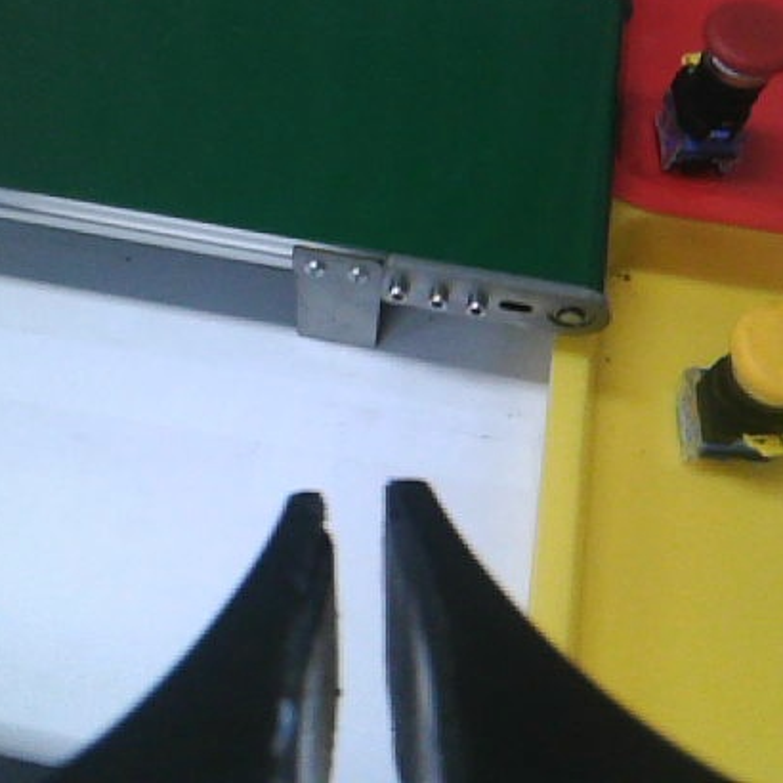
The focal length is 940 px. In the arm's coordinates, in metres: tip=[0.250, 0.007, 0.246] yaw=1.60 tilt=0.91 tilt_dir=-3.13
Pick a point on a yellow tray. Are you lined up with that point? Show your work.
Yellow tray: pixel (772, 610)
Where the gripper would land if it went straight down: (363, 764)
Gap right in the image ~ 0.147 m
Gap up in the image ~ 0.049 m
Image right, in the arm's axes = (cos(yaw), sin(yaw)) = (cos(1.60), sin(1.60)) = (-0.029, 1.000)
Image up, in the arm's axes = (-sin(yaw), cos(yaw)) = (-1.000, -0.029)
Move = gap right * image right + gap up * image up = 0.147 * (-0.029, 1.000) + 0.049 * (-1.000, -0.029) = (-0.053, 0.146) m
Target = tip + move = (0.250, 0.007) + (-0.053, 0.146) = (0.197, 0.153) m
Length of the move = sqrt((-0.053)**2 + 0.146**2) = 0.155 m
Lined up (within 0.02 m)? 0.155 >= 0.02, so no
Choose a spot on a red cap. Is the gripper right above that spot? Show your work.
Red cap: pixel (751, 37)
Where the gripper would land if it went straight down: (363, 764)
Gap right in the image ~ 0.156 m
Gap up in the image ~ 0.249 m
Image right, in the arm's axes = (cos(yaw), sin(yaw)) = (cos(1.60), sin(1.60)) = (-0.029, 1.000)
Image up, in the arm's axes = (-sin(yaw), cos(yaw)) = (-1.000, -0.029)
Move = gap right * image right + gap up * image up = 0.156 * (-0.029, 1.000) + 0.249 * (-1.000, -0.029) = (-0.254, 0.149) m
Target = tip + move = (0.250, 0.007) + (-0.254, 0.149) = (-0.004, 0.156) m
Length of the move = sqrt((-0.254)**2 + 0.149**2) = 0.294 m
Lined up (within 0.02 m)? 0.294 >= 0.02, so no
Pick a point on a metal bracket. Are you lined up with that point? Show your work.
Metal bracket: pixel (337, 281)
Where the gripper would land if it went straight down: (363, 764)
Gap right in the image ~ -0.007 m
Gap up in the image ~ 0.154 m
Image right, in the arm's axes = (cos(yaw), sin(yaw)) = (cos(1.60), sin(1.60)) = (-0.029, 1.000)
Image up, in the arm's axes = (-sin(yaw), cos(yaw)) = (-1.000, -0.029)
Move = gap right * image right + gap up * image up = -0.007 * (-0.029, 1.000) + 0.154 * (-1.000, -0.029) = (-0.154, -0.011) m
Target = tip + move = (0.250, 0.007) + (-0.154, -0.011) = (0.096, -0.004) m
Length of the move = sqrt((-0.154)**2 + (-0.011)**2) = 0.154 m
Lined up (within 0.02 m)? 0.154 >= 0.02, so no
